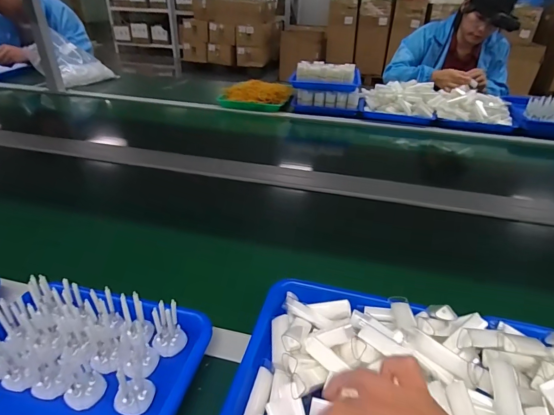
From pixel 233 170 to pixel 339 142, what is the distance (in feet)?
4.096

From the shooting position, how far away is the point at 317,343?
14.85 inches

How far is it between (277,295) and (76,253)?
175.4cm

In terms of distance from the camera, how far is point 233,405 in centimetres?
33.9

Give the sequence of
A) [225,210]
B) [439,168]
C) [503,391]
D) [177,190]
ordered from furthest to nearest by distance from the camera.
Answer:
[225,210]
[177,190]
[439,168]
[503,391]

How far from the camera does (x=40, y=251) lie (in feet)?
5.446

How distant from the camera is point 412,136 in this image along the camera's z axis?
46.66 inches

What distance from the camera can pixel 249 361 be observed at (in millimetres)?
379

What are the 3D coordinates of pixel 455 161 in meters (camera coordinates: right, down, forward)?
(0.845, -0.216, 1.668)

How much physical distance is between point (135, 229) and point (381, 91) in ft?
5.409

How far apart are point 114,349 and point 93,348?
22 mm

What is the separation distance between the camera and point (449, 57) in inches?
57.28

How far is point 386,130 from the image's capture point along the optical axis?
1.224 meters

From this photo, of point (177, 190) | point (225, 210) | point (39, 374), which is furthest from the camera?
point (225, 210)

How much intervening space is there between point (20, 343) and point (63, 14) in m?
1.875

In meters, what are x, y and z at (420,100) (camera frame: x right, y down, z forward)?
(0.471, -0.350, 1.155)

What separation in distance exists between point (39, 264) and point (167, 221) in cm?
84.7

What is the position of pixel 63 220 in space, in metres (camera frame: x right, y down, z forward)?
(-1.059, 0.065, 1.749)

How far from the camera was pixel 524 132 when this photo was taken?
1.061 metres

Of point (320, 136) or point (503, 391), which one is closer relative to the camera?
point (503, 391)

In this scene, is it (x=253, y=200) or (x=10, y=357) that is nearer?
(x=10, y=357)

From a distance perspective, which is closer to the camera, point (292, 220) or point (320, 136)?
point (320, 136)

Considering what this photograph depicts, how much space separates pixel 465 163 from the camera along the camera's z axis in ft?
5.361
